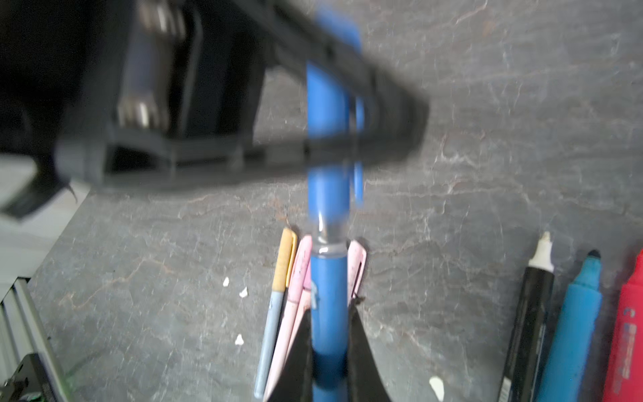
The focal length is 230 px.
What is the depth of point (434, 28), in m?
0.28
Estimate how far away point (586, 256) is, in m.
0.15
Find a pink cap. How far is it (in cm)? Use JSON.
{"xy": [356, 250], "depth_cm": 20.3}
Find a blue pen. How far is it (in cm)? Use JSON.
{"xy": [581, 305], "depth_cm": 13.6}
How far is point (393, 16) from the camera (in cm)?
31.6
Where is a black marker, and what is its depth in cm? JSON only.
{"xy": [521, 363], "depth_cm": 13.7}
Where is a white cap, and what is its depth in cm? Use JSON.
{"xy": [541, 260], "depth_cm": 15.2}
